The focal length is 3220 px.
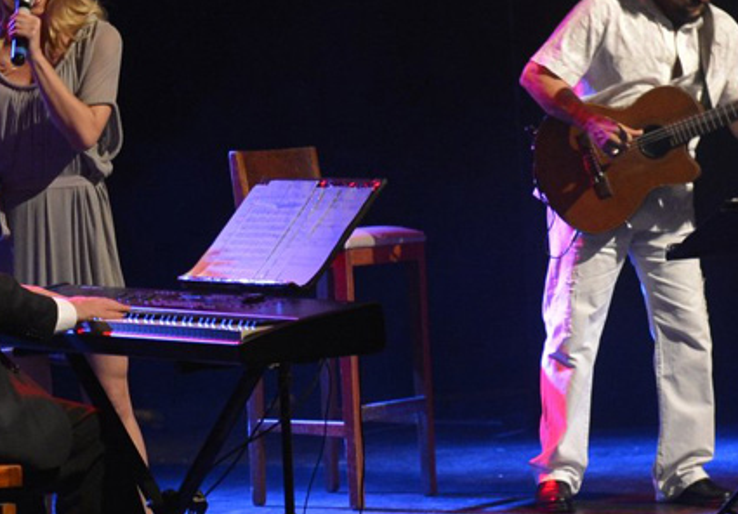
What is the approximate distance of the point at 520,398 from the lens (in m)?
15.8

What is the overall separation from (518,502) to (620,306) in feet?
11.4

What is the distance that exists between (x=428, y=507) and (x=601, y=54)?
1705mm

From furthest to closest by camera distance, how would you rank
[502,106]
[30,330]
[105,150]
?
[502,106]
[105,150]
[30,330]

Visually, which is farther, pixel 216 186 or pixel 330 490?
pixel 216 186

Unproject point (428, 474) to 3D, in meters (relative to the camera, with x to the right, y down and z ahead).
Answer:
(0.22, 0.79, 11.77)

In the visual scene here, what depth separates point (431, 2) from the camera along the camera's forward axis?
15.7 meters

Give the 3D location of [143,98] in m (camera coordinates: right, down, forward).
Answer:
(-1.10, -0.78, 15.73)

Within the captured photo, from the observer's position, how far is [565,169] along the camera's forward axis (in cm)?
1090

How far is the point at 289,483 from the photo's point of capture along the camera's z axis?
7851 millimetres

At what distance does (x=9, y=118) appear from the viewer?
9.38 metres

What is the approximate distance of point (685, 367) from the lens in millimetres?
11019

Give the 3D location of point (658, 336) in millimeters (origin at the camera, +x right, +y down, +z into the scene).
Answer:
(1002, 273, 11168)

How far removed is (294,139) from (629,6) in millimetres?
5188

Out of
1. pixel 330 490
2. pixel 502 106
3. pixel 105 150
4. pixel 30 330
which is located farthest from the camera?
pixel 502 106

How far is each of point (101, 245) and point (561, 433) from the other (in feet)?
7.49

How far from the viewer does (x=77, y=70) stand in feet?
30.8

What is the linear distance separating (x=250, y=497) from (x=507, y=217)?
4081 mm

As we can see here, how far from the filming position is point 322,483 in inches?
491

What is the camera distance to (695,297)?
1107 centimetres

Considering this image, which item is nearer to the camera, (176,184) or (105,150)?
(105,150)

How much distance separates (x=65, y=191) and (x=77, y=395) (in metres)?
6.37

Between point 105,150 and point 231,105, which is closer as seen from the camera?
point 105,150
